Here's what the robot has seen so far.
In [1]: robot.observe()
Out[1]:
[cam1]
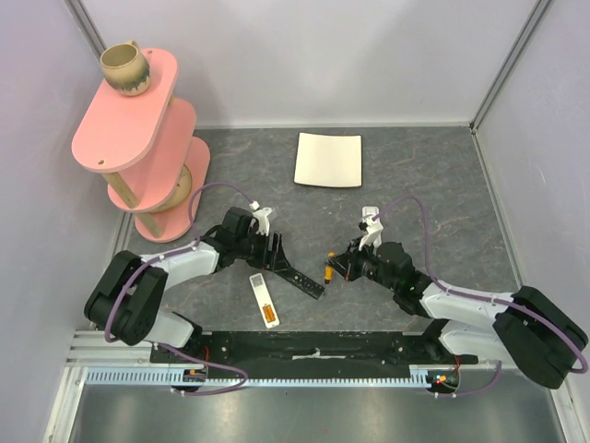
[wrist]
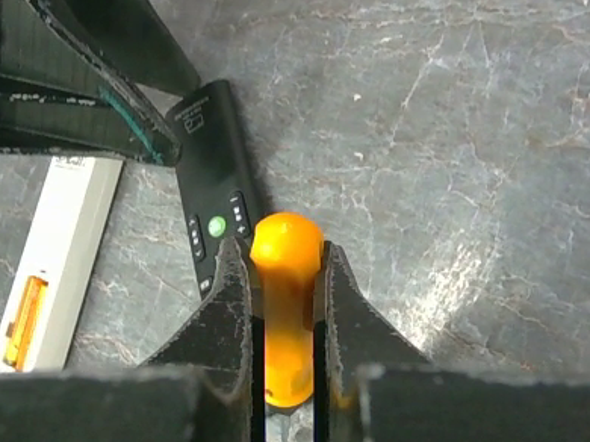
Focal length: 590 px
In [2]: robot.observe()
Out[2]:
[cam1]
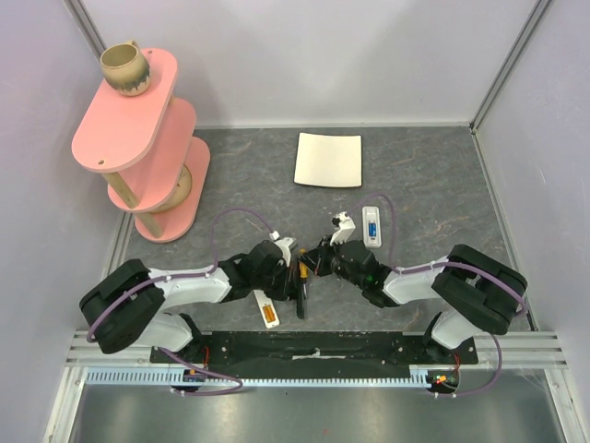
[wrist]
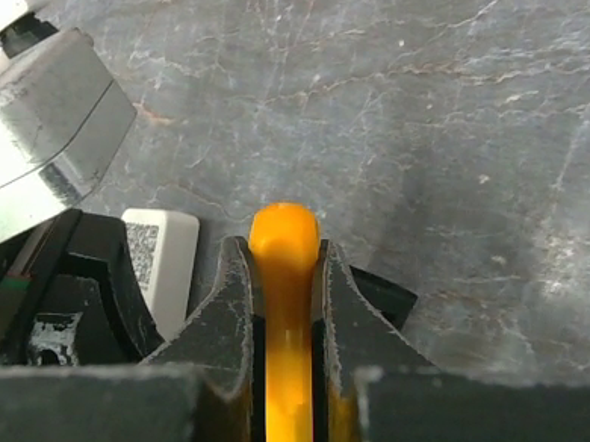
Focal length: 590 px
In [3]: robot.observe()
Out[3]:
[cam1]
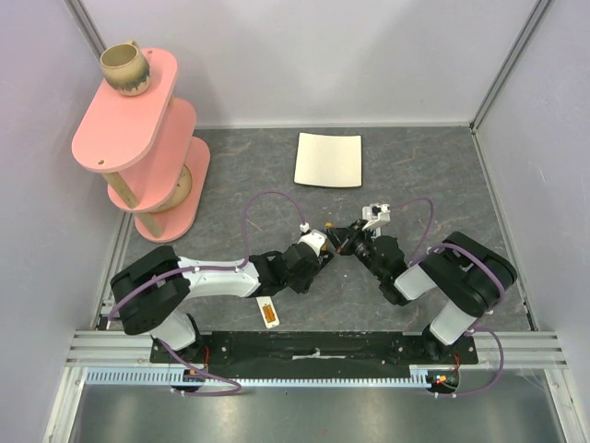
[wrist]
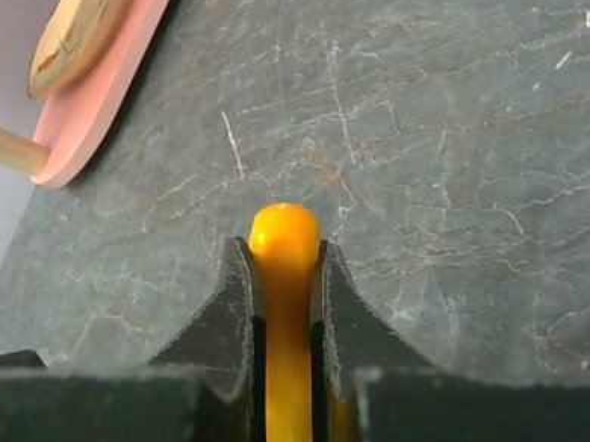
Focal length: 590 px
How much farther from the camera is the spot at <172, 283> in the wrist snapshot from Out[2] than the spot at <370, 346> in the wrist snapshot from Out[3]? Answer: 16.5 centimetres
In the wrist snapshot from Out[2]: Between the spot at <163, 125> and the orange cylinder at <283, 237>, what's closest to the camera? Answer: the orange cylinder at <283, 237>
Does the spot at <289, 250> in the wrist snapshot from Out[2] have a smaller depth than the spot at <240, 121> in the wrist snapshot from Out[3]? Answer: yes
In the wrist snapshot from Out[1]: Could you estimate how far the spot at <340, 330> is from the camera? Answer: 9.8 centimetres
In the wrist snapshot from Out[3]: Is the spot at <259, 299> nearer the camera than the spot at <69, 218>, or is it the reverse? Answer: the spot at <259, 299>
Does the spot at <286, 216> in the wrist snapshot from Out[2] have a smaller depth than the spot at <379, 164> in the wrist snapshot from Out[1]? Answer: yes
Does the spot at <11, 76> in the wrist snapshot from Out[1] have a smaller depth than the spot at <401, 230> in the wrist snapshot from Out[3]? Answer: yes
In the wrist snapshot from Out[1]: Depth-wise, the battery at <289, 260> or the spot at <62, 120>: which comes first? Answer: the battery at <289, 260>
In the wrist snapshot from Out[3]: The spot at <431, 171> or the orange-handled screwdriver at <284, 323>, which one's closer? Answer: the orange-handled screwdriver at <284, 323>
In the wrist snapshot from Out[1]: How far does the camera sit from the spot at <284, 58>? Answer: 27.3 centimetres
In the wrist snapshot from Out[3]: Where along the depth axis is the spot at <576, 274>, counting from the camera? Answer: 18.6 centimetres
